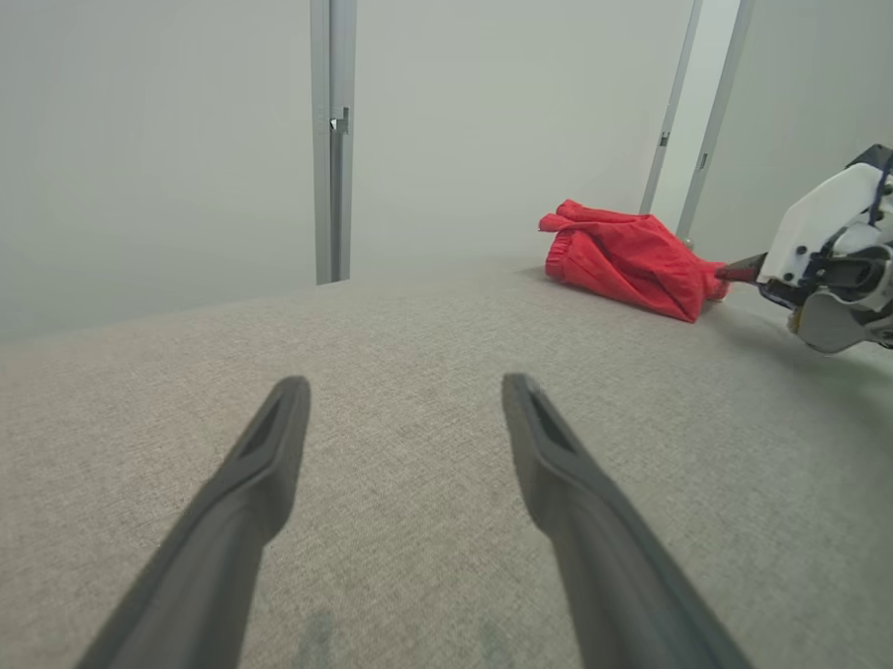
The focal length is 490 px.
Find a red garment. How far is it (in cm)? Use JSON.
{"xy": [617, 255], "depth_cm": 40.3}
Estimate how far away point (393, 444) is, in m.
0.204
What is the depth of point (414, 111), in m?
0.745
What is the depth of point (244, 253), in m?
0.659
